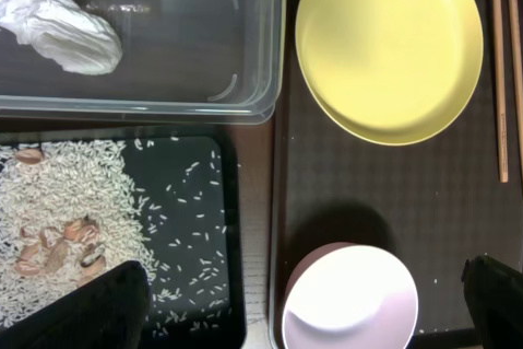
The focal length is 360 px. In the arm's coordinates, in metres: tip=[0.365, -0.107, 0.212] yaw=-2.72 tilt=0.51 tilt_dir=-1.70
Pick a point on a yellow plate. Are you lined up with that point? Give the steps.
Yellow plate: pixel (389, 26)
Spot straight below the gripper: (230, 183)
Error right in the image ≈ 0.145 m
Error up in the image ≈ 0.145 m
Image right, in the arm's axes = (cos(yaw), sin(yaw)) = (cos(-2.72), sin(-2.72)) = (-0.912, -0.409)
Image up, in the arm's axes = (-sin(yaw), cos(yaw)) = (0.409, -0.912)
Move = error right · image right + error up · image up = 0.145 · (-0.912, -0.409) + 0.145 · (0.409, -0.912) = (-0.073, -0.192) m
New position = tip + move = (0.365, -0.107) + (-0.073, -0.192) = (0.292, -0.299) m
Length of the move = √((-0.073)² + (-0.192)²) = 0.205 m
Lined up (within 0.02 m)? 0.205 ≥ 0.02, so no
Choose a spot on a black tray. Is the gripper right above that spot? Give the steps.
Black tray: pixel (158, 163)
Spot straight below the gripper: (230, 183)
Error right in the image ≈ -0.058 m
Error up in the image ≈ 0.017 m
Image right, in the arm's axes = (cos(yaw), sin(yaw)) = (cos(-2.72), sin(-2.72)) = (-0.912, -0.409)
Image up, in the arm's axes = (-sin(yaw), cos(yaw)) = (0.409, -0.912)
Move = error right · image right + error up · image up = -0.058 · (-0.912, -0.409) + 0.017 · (0.409, -0.912) = (0.060, 0.008) m
New position = tip + move = (0.365, -0.107) + (0.060, 0.008) = (0.425, -0.099) m
Length of the move = √(0.060² + 0.008²) = 0.061 m
Lined up (within 0.02 m)? 0.061 ≥ 0.02, so no
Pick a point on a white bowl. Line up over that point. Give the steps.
White bowl: pixel (352, 301)
Spot straight below the gripper: (230, 183)
Error right in the image ≈ 0.112 m
Error up in the image ≈ -0.113 m
Image right, in the arm's axes = (cos(yaw), sin(yaw)) = (cos(-2.72), sin(-2.72)) = (-0.912, -0.409)
Image up, in the arm's axes = (-sin(yaw), cos(yaw)) = (0.409, -0.912)
Move = error right · image right + error up · image up = 0.112 · (-0.912, -0.409) + (-0.113) · (0.409, -0.912) = (-0.148, 0.057) m
New position = tip + move = (0.365, -0.107) + (-0.148, 0.057) = (0.217, -0.050) m
Length of the move = √((-0.148)² + 0.057²) = 0.159 m
Already lined up (within 0.02 m)? 0.159 ≥ 0.02, so no
